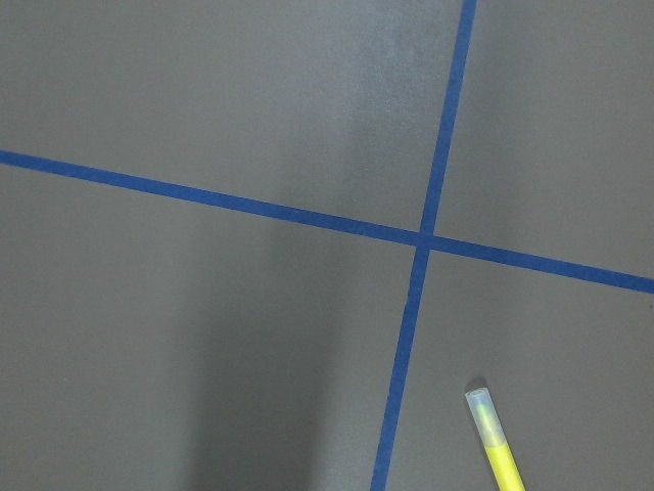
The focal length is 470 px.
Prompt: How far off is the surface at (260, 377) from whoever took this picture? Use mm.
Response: around 333 mm

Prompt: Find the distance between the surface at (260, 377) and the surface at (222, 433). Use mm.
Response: around 46 mm

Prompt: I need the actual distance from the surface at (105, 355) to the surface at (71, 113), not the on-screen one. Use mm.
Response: around 185 mm

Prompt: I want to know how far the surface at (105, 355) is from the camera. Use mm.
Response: around 340 mm

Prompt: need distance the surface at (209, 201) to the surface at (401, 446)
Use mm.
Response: around 219 mm

